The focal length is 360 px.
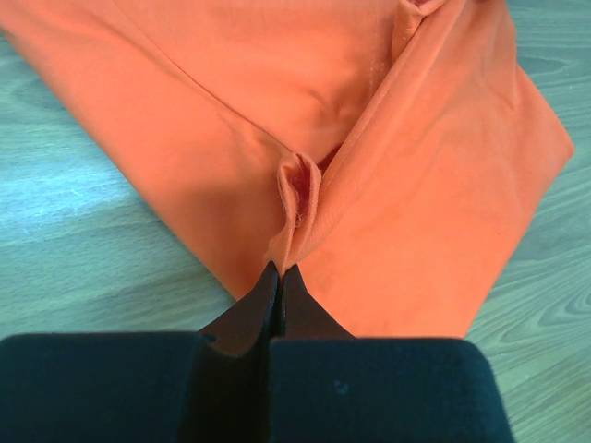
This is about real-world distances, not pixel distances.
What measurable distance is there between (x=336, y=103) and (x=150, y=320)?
15.8 cm

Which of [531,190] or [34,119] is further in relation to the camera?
[531,190]

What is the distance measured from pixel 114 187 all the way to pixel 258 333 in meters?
0.13

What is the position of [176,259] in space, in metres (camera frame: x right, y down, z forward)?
(-0.063, 0.017, 0.188)

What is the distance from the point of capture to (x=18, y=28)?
152 mm

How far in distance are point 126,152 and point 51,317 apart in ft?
0.28

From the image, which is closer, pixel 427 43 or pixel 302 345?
pixel 302 345

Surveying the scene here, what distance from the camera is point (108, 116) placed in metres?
0.17

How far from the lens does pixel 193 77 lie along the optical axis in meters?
0.18

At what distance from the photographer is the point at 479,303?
261 mm

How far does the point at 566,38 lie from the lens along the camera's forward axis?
297mm

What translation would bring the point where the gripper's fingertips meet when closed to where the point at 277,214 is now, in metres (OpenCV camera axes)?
(-0.006, -0.023, 0.049)

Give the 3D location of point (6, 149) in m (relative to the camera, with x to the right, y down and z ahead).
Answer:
(-0.129, -0.034, 0.158)

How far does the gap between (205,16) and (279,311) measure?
159 mm

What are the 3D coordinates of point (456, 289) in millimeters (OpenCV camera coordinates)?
(111, 44, 252)

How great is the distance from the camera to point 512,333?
288 mm

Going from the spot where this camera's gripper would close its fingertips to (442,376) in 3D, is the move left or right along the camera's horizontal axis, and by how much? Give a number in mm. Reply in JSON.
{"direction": "right", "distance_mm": 18}

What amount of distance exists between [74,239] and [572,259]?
1.236ft

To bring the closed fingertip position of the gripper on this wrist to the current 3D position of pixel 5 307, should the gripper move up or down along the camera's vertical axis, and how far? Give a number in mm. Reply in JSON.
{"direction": "down", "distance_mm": 20}

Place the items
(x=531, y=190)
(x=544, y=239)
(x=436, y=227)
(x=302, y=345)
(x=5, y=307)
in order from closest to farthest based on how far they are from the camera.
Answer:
(x=302, y=345)
(x=5, y=307)
(x=436, y=227)
(x=531, y=190)
(x=544, y=239)

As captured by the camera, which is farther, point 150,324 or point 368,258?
point 368,258

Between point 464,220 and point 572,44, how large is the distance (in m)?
0.19

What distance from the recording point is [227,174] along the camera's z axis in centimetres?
18.9

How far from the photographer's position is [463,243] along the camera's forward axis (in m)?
0.25

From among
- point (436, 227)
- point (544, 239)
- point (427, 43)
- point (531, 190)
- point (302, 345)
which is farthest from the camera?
point (544, 239)

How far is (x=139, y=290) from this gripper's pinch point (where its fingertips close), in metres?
0.08

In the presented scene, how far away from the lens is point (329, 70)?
0.21 metres
